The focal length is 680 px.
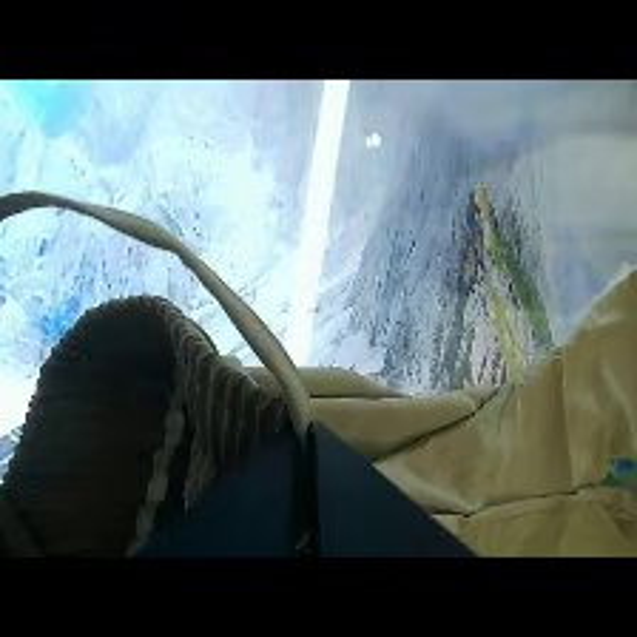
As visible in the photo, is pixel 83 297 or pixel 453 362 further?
pixel 453 362

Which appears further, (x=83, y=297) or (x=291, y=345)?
(x=291, y=345)

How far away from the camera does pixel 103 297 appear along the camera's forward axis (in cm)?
31.0

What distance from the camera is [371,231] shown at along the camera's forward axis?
1.508ft

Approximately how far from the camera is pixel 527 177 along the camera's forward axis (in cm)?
61.8

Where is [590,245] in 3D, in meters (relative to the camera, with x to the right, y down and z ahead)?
(0.312, -0.090, 0.729)

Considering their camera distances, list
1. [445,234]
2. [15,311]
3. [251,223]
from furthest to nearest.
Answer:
1. [445,234]
2. [251,223]
3. [15,311]

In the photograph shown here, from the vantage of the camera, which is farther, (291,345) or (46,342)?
(291,345)

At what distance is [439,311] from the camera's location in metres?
0.528

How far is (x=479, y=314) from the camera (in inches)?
22.39

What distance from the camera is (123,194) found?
1.044 feet

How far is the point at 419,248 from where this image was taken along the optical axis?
50.2 cm

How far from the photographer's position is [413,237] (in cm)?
49.5

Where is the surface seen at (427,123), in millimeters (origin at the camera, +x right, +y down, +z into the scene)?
(95, -150, 495)

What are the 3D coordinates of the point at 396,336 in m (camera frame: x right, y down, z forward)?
(0.071, 0.005, 0.492)

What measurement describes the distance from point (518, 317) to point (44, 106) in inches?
17.95

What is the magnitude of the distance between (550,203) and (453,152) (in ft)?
0.590

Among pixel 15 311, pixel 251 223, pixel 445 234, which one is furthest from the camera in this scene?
pixel 445 234

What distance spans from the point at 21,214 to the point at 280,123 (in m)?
0.165

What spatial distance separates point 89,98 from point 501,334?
0.412m

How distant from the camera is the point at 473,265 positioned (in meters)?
0.559

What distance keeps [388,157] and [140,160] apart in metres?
0.200

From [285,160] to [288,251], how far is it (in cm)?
5.3
